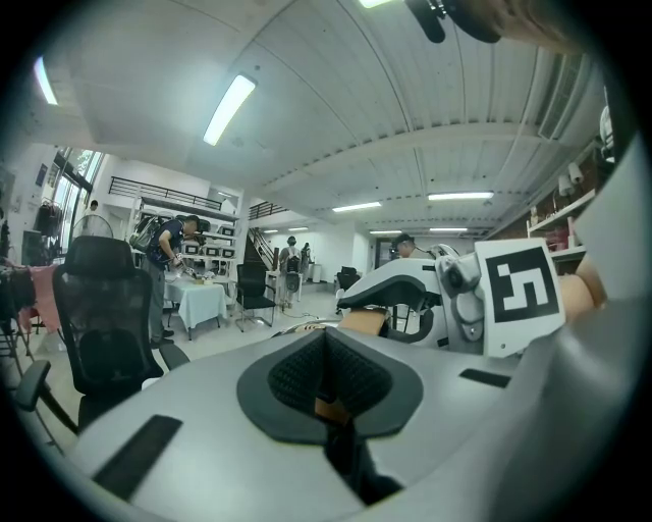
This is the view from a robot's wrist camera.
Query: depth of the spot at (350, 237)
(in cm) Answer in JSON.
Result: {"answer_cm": 509.2}
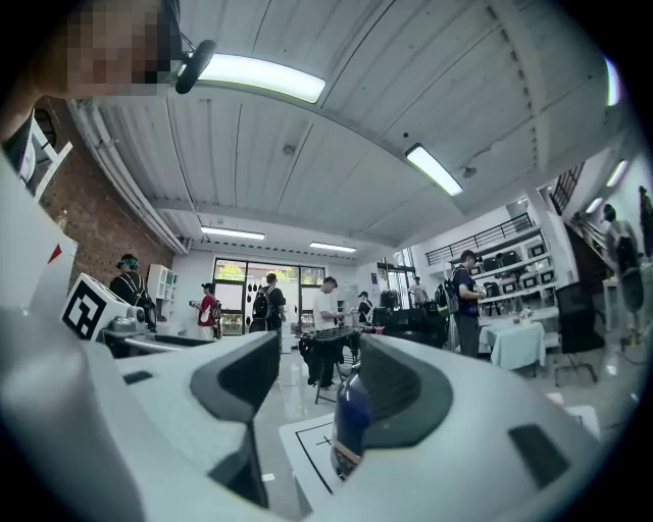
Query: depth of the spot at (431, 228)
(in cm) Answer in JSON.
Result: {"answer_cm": 315.2}
